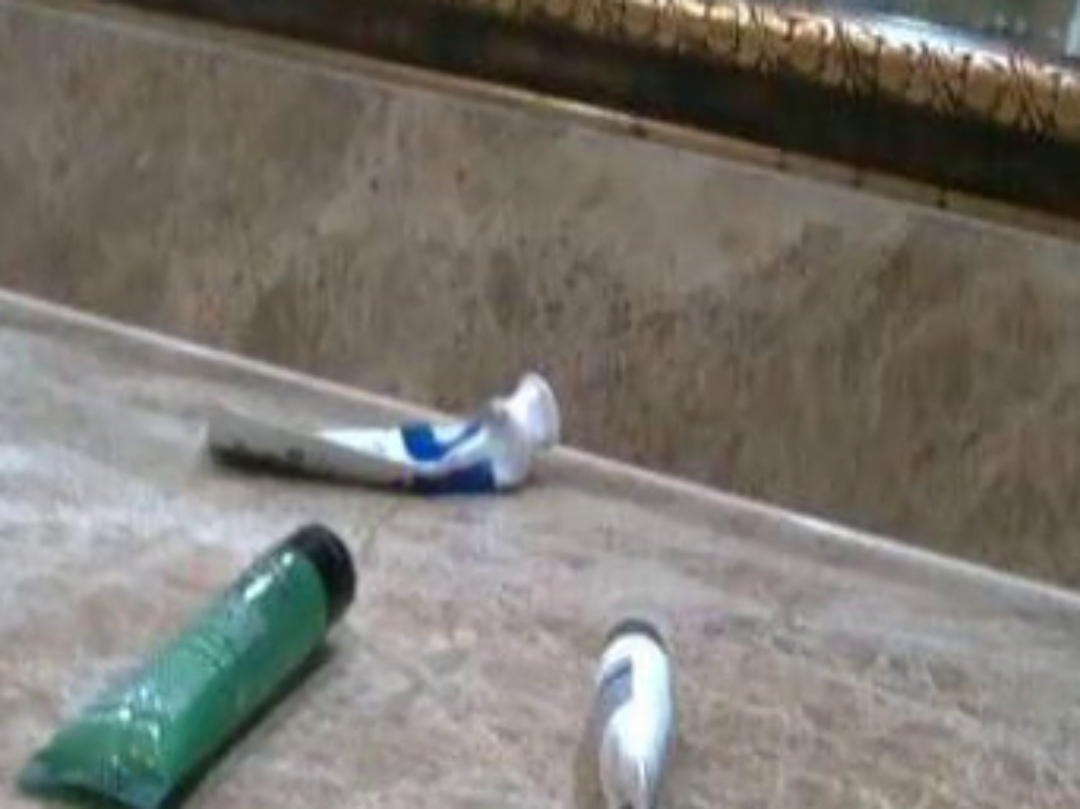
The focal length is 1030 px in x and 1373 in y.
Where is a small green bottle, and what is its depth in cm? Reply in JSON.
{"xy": [140, 747], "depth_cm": 22.4}
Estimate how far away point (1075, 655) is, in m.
0.43
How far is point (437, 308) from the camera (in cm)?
53.4
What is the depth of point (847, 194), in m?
0.48
